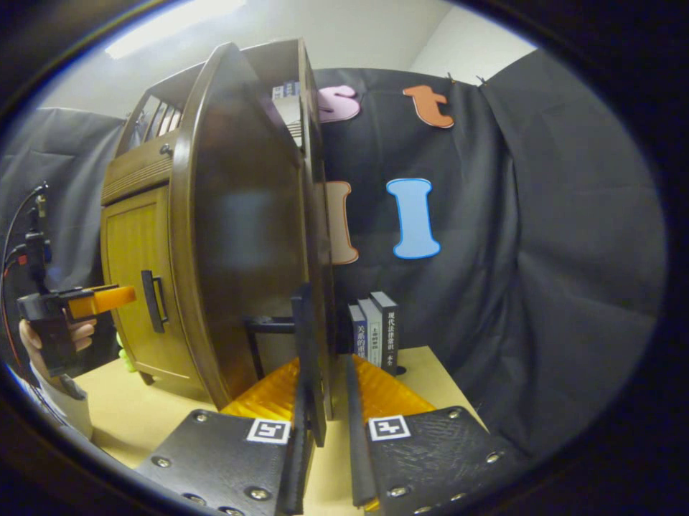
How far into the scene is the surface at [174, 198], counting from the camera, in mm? Roughly 85 mm.
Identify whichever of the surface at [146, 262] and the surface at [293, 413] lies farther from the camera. The surface at [146, 262], by depth.
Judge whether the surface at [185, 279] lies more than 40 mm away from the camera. Yes
